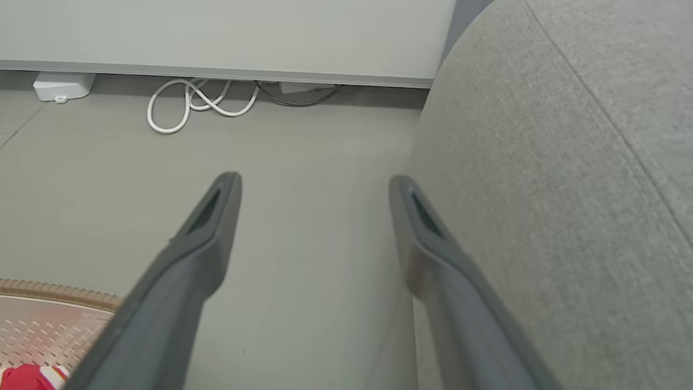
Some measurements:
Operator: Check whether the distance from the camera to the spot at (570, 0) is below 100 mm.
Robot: no
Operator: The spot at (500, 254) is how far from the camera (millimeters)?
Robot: 188 mm
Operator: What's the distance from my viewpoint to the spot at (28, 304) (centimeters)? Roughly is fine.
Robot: 28 cm
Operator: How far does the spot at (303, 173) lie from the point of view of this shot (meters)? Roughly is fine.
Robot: 0.59 m
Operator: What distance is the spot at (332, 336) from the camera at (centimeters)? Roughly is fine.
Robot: 43 cm
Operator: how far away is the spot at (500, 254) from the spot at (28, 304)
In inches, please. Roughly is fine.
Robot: 13 in
